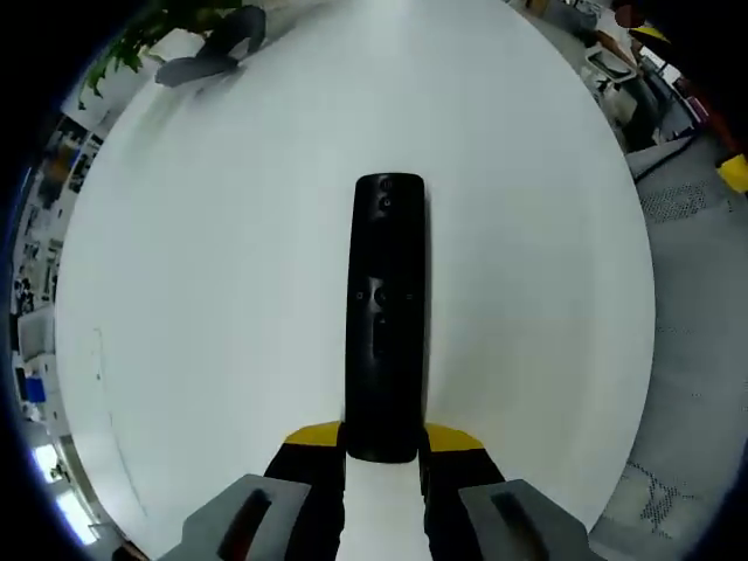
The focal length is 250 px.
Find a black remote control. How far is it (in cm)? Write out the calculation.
Position in the image: (386, 320)
Edges: (347, 317), (423, 318)
Span in the image = √((423 - 347)² + (318 - 317)²) = 76 px
Actual span ≈ 3.6 cm
Depth = focal length × actual span / span in the image = 250 × 3.6 / 76 = 11.8 cm
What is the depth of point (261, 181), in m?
0.136
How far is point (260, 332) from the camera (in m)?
0.129
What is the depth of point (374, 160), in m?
0.134
